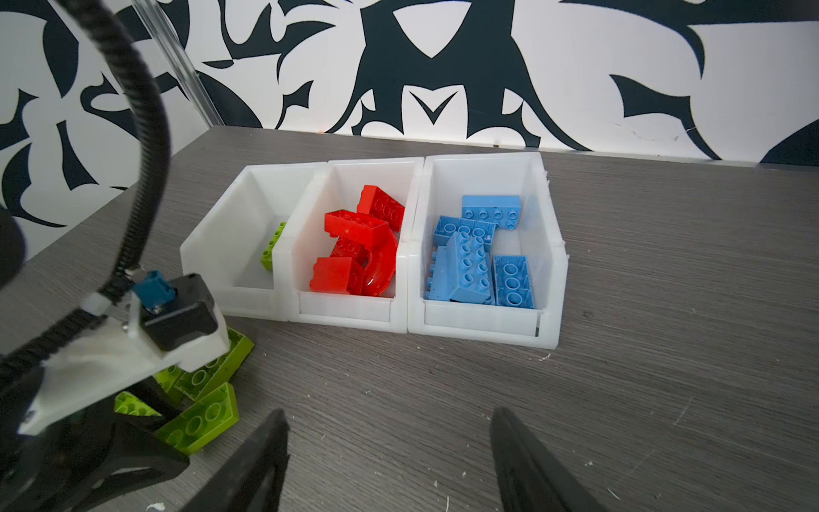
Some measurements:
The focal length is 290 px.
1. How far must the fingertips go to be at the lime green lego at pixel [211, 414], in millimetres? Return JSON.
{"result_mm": 216}
